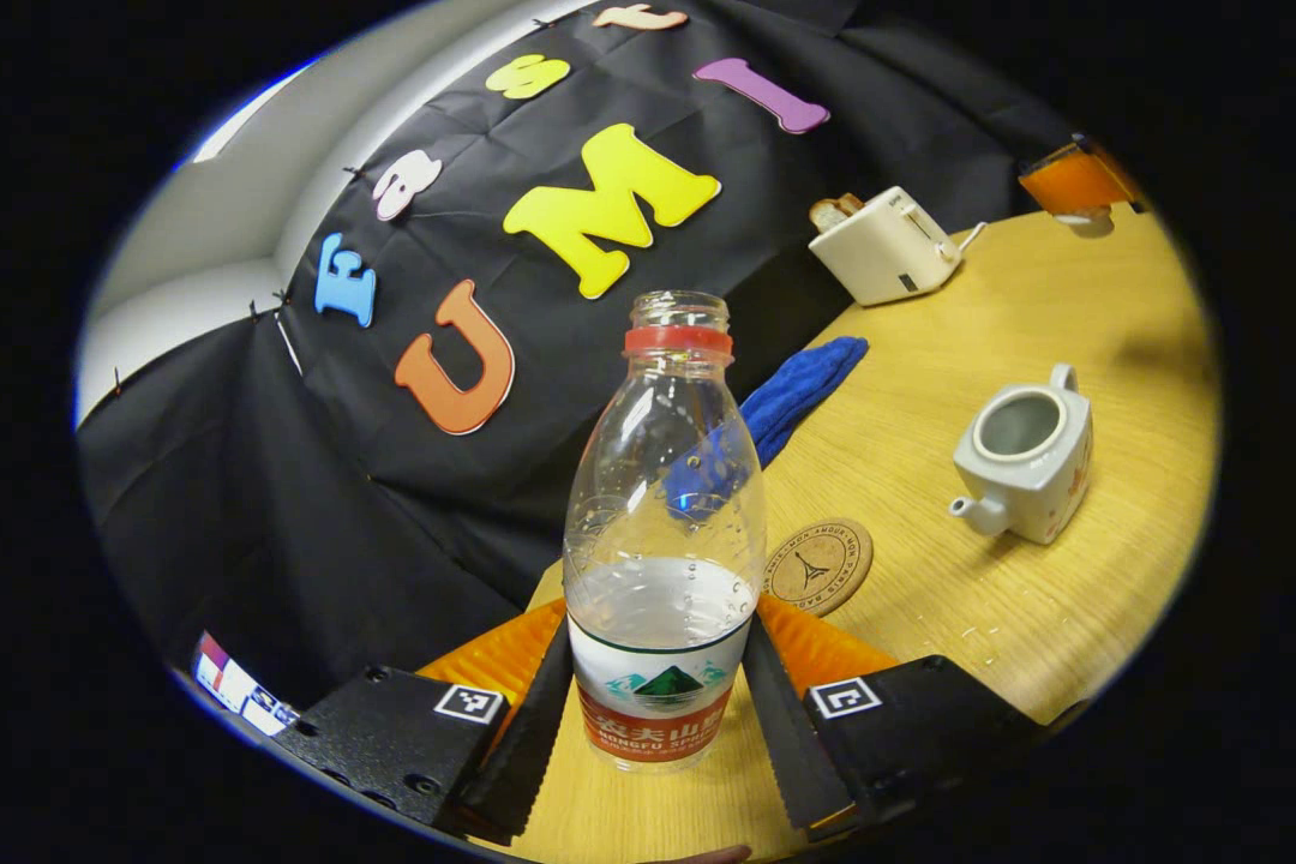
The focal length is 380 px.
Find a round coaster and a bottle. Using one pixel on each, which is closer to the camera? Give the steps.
Round coaster: at (801, 580), depth ≈ 21.5 cm
Bottle: at (667, 496), depth ≈ 9.1 cm
Compare the depths: 9.1 < 21.5
Closer: bottle
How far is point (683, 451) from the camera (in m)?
0.092
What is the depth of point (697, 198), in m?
0.527
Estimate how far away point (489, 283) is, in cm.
60.9
